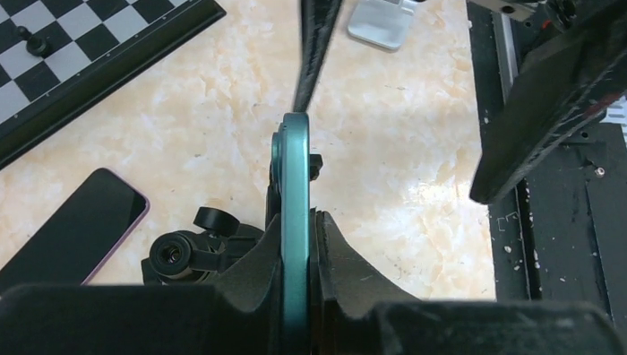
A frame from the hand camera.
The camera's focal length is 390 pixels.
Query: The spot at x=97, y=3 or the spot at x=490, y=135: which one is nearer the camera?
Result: the spot at x=490, y=135
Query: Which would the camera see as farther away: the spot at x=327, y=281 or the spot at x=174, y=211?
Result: the spot at x=174, y=211
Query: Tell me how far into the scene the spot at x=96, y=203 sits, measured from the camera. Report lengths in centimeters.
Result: ~37.7 cm
